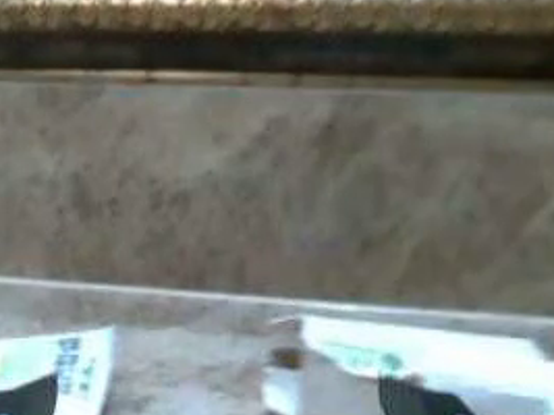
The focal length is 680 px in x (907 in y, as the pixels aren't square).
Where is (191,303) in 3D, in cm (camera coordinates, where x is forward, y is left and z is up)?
(51.1, 6.6, -5.5)

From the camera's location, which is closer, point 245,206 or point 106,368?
point 106,368

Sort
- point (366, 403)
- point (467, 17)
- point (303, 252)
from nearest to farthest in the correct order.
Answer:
point (366, 403)
point (467, 17)
point (303, 252)

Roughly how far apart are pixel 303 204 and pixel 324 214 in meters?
0.016

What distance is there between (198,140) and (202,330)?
10.5cm

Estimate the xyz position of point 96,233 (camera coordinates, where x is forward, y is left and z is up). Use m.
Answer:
(0.520, 0.144, -0.016)

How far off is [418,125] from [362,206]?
58mm

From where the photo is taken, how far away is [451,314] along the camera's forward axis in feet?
1.679

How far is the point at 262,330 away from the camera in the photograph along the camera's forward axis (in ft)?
1.594

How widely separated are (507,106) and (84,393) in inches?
12.35

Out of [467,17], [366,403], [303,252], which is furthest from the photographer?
[303,252]

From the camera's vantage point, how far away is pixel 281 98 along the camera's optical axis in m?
0.489

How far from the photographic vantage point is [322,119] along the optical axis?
490 mm

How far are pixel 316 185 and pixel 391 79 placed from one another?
77 millimetres

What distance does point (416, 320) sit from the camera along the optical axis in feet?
1.661

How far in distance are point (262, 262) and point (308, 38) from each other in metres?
0.131

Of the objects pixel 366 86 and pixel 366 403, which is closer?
pixel 366 403

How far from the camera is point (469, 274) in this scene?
1.663 ft

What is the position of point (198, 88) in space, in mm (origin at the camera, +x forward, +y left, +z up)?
(490, 59, 66)

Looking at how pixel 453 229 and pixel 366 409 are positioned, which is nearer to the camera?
pixel 366 409

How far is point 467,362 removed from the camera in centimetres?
39.1

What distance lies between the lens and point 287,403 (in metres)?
0.397

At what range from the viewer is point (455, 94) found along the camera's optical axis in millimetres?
480
